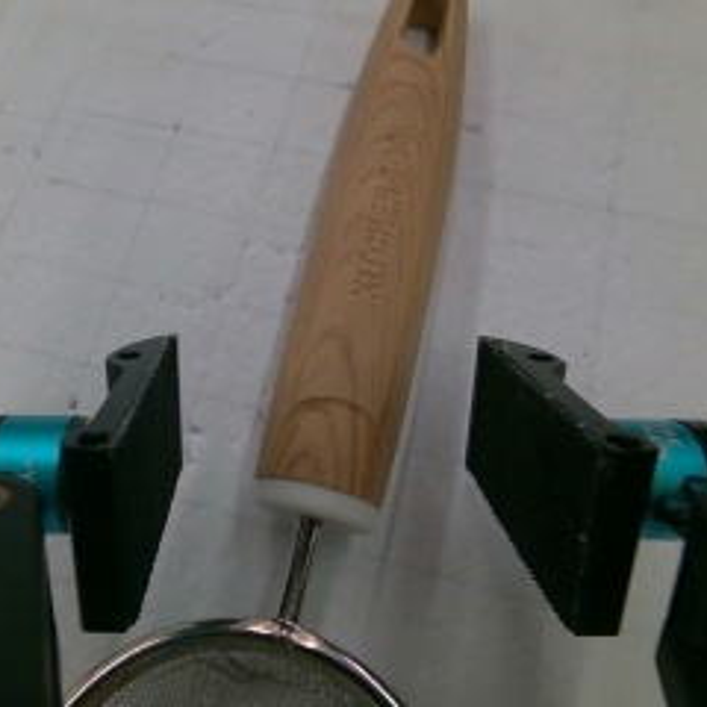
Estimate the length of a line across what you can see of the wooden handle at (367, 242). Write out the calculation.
Actual size ≈ 2.3 cm
Edge pixels: (310, 229), (434, 258)
Apparent size = √((434 - 310)² + (258 - 229)²) = 127 px
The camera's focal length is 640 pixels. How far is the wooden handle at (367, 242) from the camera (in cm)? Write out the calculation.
Depth = focal length × actual size / apparent size = 640 × 2.3 / 127 = 11.6 cm
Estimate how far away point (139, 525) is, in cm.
7.8
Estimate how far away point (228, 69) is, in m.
0.15
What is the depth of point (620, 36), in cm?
14.5
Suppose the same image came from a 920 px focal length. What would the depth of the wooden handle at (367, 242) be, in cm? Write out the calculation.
Depth = focal length × actual size / apparent size = 920 × 2.3 / 127 = 16.7 cm
